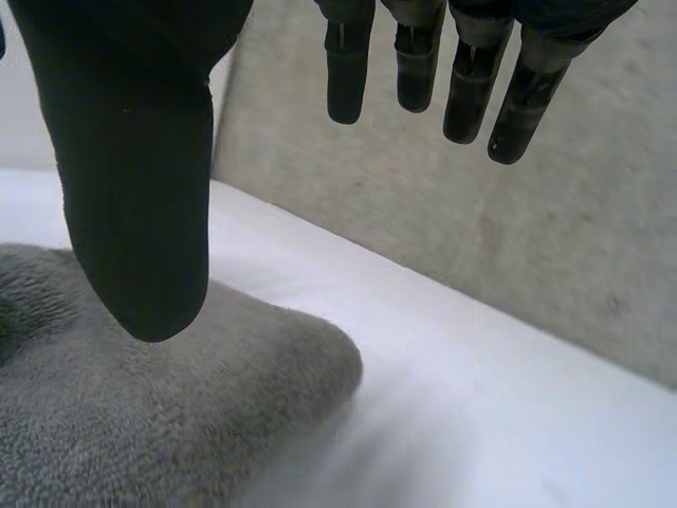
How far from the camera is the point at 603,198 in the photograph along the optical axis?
0.54m

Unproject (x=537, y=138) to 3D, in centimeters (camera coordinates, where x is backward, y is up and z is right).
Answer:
(-57.1, 15.5, 28.0)

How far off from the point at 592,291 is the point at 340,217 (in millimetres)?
410

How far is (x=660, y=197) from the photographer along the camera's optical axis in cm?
50.4

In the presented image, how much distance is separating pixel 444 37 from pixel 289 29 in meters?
0.31

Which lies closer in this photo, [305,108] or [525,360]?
[525,360]

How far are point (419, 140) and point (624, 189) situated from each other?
28.9 cm

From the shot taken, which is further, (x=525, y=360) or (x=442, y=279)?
(x=442, y=279)

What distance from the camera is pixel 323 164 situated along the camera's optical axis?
0.77m

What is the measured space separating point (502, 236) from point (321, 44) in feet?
1.52

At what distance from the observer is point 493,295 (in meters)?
0.62

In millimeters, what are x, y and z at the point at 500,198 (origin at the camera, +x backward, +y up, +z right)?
(-605, 76, 242)

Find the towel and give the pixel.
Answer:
(139, 424)

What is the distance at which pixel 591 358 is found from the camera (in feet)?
1.79

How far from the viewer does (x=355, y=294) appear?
53.1cm

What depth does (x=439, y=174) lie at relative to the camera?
0.65 metres

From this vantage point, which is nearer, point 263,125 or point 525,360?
point 525,360

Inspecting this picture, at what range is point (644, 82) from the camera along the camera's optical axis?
501 millimetres
